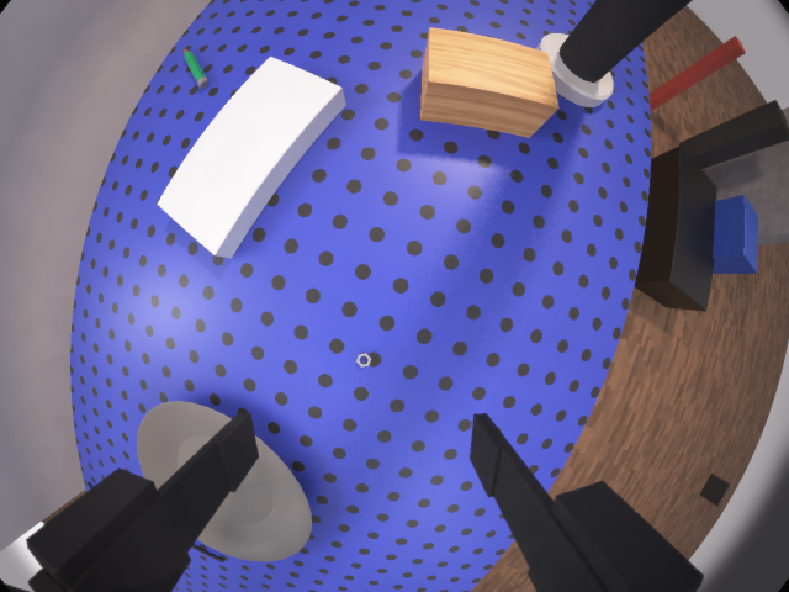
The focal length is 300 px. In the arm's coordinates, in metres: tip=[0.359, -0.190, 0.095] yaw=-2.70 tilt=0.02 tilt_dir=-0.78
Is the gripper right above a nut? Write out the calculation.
Nut: at (360, 363)
Where the gripper would land: (373, 361)
Gap right in the image: about -0.009 m
Gap up in the image: about 0.001 m
Image right, in the arm's axes = (cos(yaw), sin(yaw)) = (cos(-2.70), sin(-2.70)) = (-0.904, -0.427)
Image up, in the arm's axes = (-sin(yaw), cos(yaw)) = (0.427, -0.904)
Move = gap right * image right + gap up * image up = -0.009 * (-0.904, -0.427) + 0.001 * (0.427, -0.904) = (0.009, 0.003) m
New position = tip + move = (0.359, -0.190) + (0.009, 0.003) = (0.368, -0.187) m
Length of the move = sqrt(0.009^2 + 0.003^2) = 0.009 m
Lined up (within 0.02 m)? 0.009 < 0.02, so yes
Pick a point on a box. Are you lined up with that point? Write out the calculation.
Box: at (249, 153)
Where the gripper would land: (373, 361)
Gap right in the image: about -0.089 m
Gap up in the image: about 0.156 m
Image right, in the arm's axes = (cos(yaw), sin(yaw)) = (cos(-2.70), sin(-2.70)) = (-0.904, -0.427)
Image up, in the arm's axes = (-sin(yaw), cos(yaw)) = (0.427, -0.904)
Move = gap right * image right + gap up * image up = -0.089 * (-0.904, -0.427) + 0.156 * (0.427, -0.904) = (0.147, -0.103) m
New position = tip + move = (0.359, -0.190) + (0.147, -0.103) = (0.506, -0.293) m
Length of the move = sqrt(0.147^2 + (-0.103)^2) = 0.179 m
Lined up (within 0.02 m)? 0.179 >= 0.02, so no
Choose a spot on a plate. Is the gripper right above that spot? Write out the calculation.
Plate: at (247, 513)
Where the gripper would land: (373, 361)
Gap right in the image: about -0.133 m
Gap up in the image: about -0.165 m
Image right, in the arm's axes = (cos(yaw), sin(yaw)) = (cos(-2.70), sin(-2.70)) = (-0.904, -0.427)
Image up, in the arm's axes = (-sin(yaw), cos(yaw)) = (0.427, -0.904)
Move = gap right * image right + gap up * image up = -0.133 * (-0.904, -0.427) + (-0.165) * (0.427, -0.904) = (0.050, 0.206) m
New position = tip + move = (0.359, -0.190) + (0.050, 0.206) = (0.409, 0.016) m
Length of the move = sqrt(0.050^2 + 0.206^2) = 0.212 m
Lined up (within 0.02 m)? 0.212 >= 0.02, so no
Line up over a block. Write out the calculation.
Block: at (486, 83)
Where the gripper would land: (373, 361)
Gap right in the image: about 0.079 m
Gap up in the image: about 0.195 m
Image right, in the arm's axes = (cos(yaw), sin(yaw)) = (cos(-2.70), sin(-2.70)) = (-0.904, -0.427)
Image up, in the arm's axes = (-sin(yaw), cos(yaw)) = (0.427, -0.904)
Move = gap right * image right + gap up * image up = 0.079 * (-0.904, -0.427) + 0.195 * (0.427, -0.904) = (0.012, -0.210) m
New position = tip + move = (0.359, -0.190) + (0.012, -0.210) = (0.371, -0.400) m
Length of the move = sqrt(0.012^2 + (-0.210)^2) = 0.210 m
Already lined up (within 0.02 m)? 0.210 >= 0.02, so no
